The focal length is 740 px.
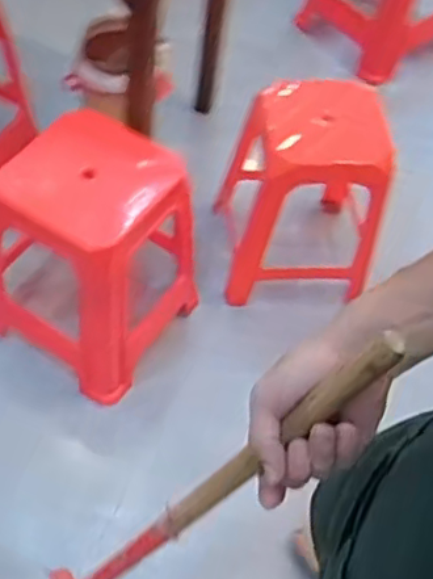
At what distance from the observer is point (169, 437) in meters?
1.626

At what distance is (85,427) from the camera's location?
1.576 m

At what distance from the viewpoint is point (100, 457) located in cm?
155.1

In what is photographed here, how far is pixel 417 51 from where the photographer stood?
218.3 centimetres

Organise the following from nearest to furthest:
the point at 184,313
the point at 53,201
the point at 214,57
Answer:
the point at 53,201 → the point at 184,313 → the point at 214,57

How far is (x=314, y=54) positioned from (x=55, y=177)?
130.5 centimetres

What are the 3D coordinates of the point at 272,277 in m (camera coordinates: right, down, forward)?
(0.120, -0.024, 1.693)

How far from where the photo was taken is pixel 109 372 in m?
1.622

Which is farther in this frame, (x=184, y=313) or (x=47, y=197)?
(x=184, y=313)

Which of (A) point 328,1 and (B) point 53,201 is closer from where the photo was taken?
(B) point 53,201

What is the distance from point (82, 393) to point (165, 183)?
1.674 ft

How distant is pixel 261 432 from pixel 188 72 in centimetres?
159.8

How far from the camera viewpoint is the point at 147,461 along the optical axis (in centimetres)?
158.3

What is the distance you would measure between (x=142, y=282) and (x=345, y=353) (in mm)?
1225

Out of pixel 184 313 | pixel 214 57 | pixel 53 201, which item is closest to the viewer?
pixel 53 201

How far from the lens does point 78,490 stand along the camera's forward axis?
1.496m

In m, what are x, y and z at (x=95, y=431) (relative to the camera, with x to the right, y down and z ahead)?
(-0.265, 0.309, 1.578)

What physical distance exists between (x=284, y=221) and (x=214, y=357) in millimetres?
412

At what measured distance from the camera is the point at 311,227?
6.293 ft

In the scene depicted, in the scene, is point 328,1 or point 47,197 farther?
point 328,1

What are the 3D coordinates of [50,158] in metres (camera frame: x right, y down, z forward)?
(-0.311, -0.243, 1.368)

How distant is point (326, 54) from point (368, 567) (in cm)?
211.5

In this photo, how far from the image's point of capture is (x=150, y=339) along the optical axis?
5.533 ft
